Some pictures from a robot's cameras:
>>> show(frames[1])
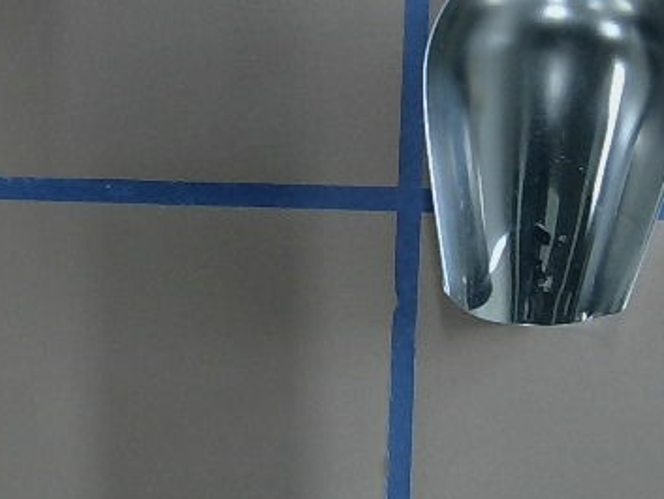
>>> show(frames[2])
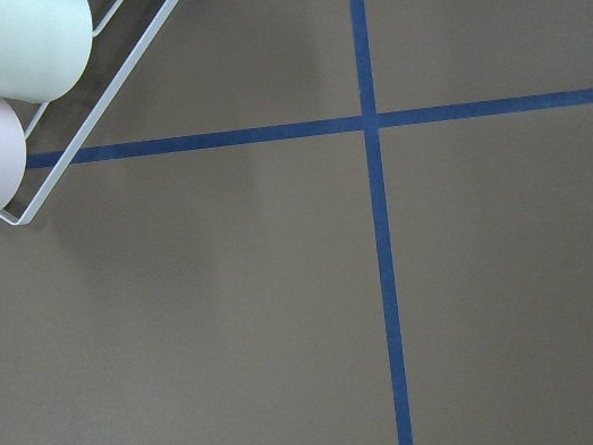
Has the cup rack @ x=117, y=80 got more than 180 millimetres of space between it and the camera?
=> Yes
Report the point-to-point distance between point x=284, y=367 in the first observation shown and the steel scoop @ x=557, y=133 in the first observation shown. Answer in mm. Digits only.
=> 145
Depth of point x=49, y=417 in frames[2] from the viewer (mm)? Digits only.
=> 371
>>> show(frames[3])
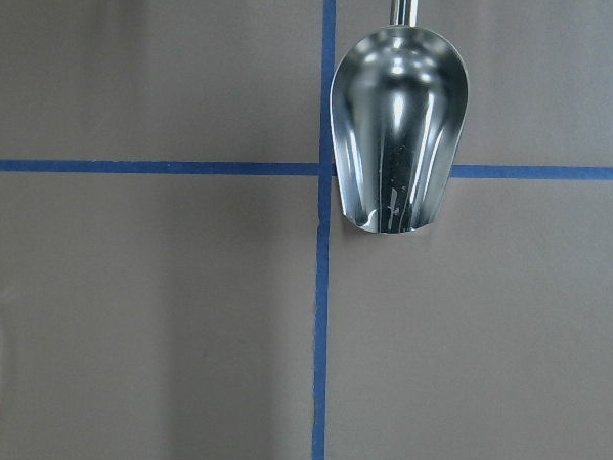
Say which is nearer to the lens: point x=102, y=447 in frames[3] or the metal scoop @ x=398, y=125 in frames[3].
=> metal scoop @ x=398, y=125 in frames[3]
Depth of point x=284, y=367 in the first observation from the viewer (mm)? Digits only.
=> 363
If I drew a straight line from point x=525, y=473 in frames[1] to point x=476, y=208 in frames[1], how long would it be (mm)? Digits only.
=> 113
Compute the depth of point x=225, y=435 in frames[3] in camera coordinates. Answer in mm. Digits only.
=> 379
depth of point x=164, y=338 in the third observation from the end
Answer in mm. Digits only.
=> 367
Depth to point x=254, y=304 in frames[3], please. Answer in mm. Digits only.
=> 378
